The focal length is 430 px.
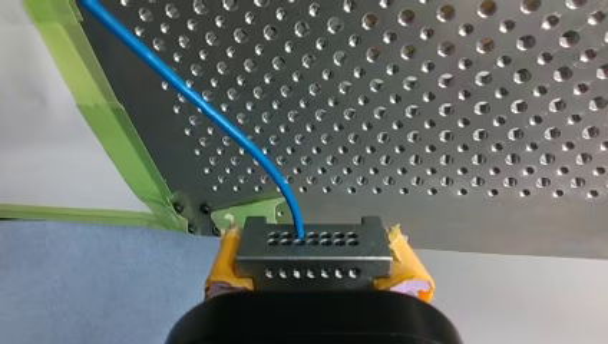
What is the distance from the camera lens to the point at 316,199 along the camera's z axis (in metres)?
0.355

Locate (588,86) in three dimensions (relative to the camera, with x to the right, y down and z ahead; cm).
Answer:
(15.5, -5.3, 23.7)

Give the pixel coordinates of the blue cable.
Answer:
[217,118]

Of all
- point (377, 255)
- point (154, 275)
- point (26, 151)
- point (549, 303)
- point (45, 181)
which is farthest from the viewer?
point (154, 275)

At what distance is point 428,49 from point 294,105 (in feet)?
0.308

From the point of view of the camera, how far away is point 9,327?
58.9cm

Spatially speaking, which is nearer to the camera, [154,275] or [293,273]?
[293,273]

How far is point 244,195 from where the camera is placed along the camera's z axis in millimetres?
374

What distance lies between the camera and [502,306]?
392 millimetres

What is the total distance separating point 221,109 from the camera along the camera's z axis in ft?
1.026

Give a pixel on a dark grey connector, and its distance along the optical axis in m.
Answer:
(313, 251), 0.124 m

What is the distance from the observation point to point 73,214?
0.482m

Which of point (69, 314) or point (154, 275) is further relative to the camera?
point (69, 314)

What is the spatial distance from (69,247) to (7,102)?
212 millimetres

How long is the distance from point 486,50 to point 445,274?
0.695ft

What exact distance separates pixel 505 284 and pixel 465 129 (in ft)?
0.556

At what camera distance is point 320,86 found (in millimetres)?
280

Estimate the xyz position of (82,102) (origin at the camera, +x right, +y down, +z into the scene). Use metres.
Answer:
(-0.177, -0.065, 0.344)

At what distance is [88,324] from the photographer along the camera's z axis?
572 mm
